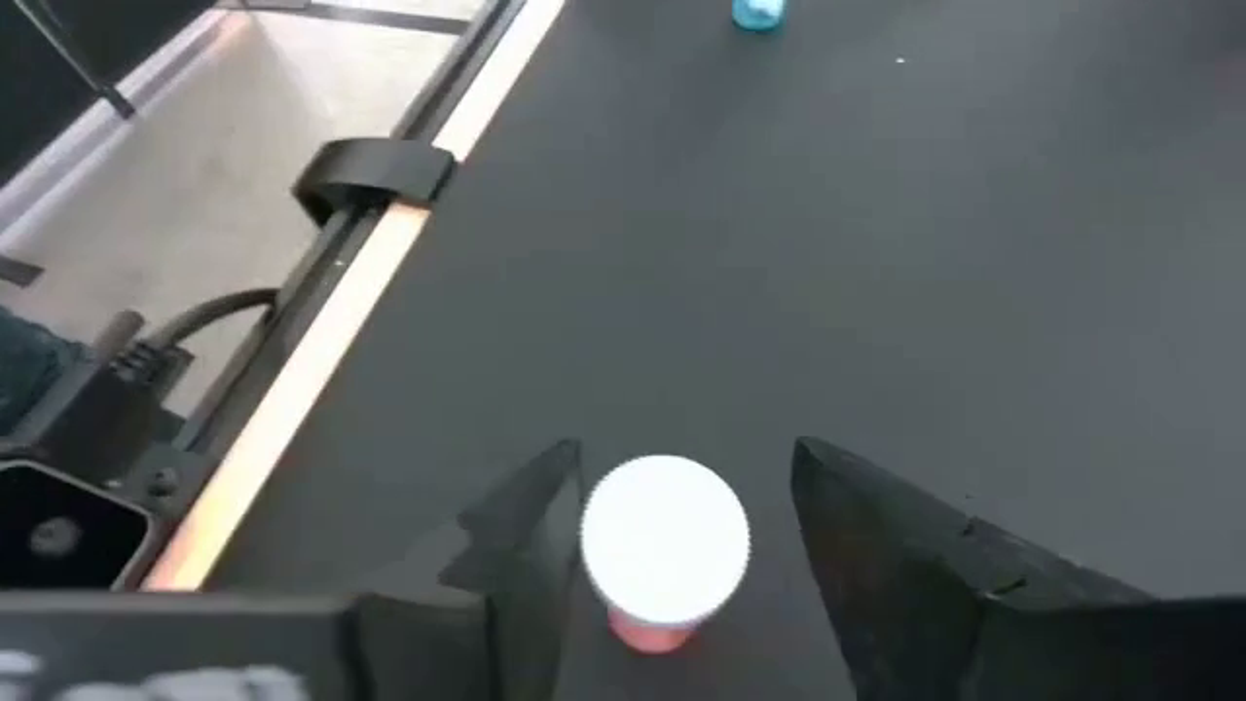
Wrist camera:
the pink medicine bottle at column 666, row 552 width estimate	2.6 centimetres
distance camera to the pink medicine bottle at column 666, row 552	9.5 centimetres
